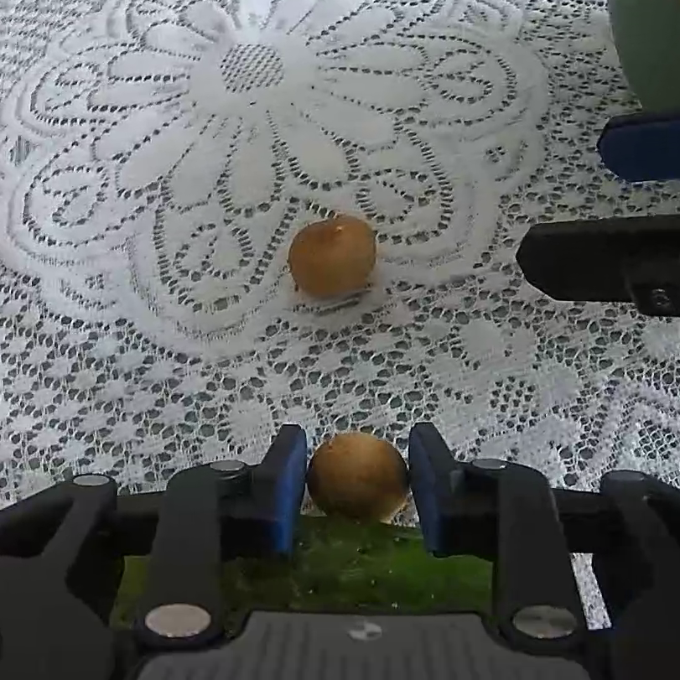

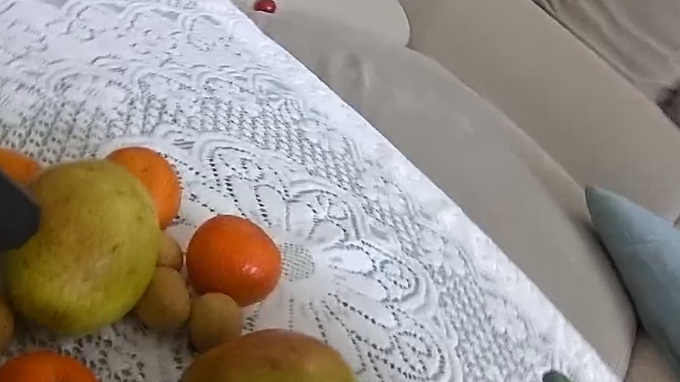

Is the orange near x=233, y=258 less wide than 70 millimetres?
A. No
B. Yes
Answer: B. Yes
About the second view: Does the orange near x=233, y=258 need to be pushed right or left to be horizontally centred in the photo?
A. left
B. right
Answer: B. right
